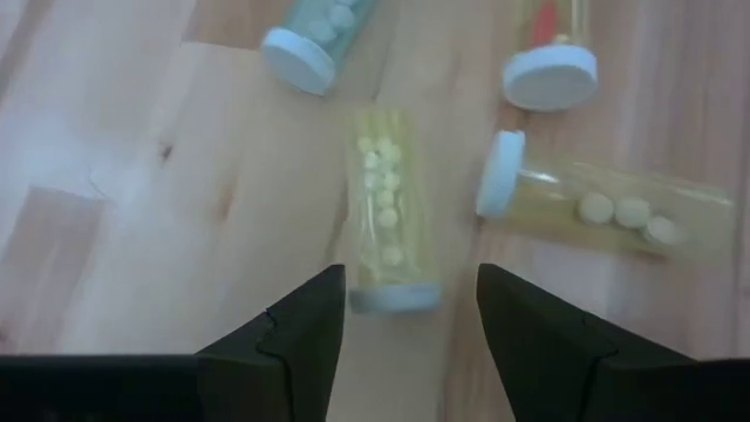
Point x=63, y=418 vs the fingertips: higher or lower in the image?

Point x=63, y=418 is lower in the image.

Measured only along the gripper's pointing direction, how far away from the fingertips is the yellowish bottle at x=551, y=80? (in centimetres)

2.4 cm along the approach axis.

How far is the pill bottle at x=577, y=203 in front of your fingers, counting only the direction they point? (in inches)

0.8 in in the pointing direction.

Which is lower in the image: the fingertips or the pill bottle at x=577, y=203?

The fingertips are lower in the image.

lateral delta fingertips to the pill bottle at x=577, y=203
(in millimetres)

54 mm right or so.

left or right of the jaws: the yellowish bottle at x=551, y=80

Right for the yellowish bottle at x=551, y=80.

